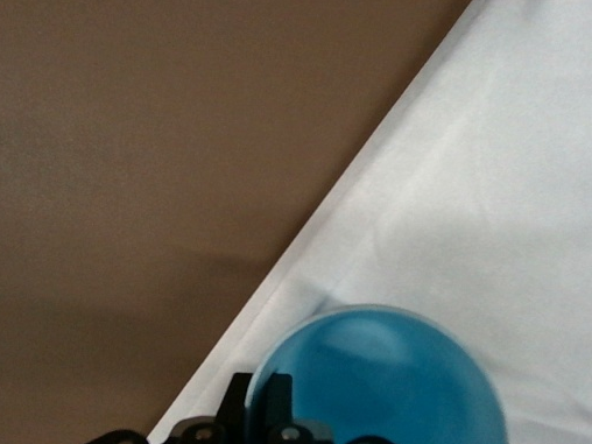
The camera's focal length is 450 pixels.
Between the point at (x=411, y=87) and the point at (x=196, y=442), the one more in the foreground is the point at (x=196, y=442).
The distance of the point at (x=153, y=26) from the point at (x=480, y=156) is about 16.1 centimeters.
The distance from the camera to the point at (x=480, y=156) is 21.8 centimeters.
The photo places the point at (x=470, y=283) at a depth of 21.9 centimeters.
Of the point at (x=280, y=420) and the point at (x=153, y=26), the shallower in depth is the point at (x=280, y=420).
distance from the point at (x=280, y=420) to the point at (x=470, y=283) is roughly 13.1 centimeters
